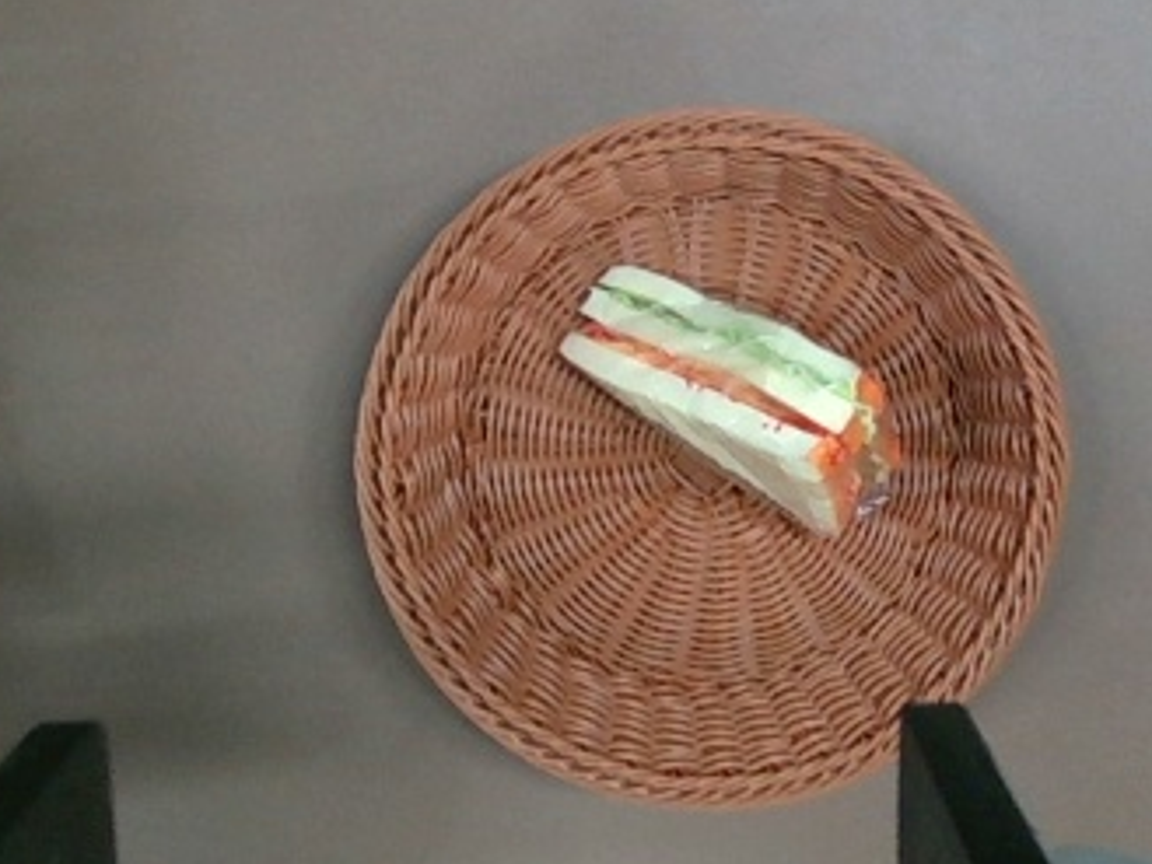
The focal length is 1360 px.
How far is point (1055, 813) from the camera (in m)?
0.638
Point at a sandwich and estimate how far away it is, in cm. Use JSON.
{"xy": [730, 404], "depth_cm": 51.1}
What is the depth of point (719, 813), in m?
0.628
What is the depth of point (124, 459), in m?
0.604
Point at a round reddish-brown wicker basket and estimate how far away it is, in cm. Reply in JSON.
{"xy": [502, 606], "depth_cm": 59.4}
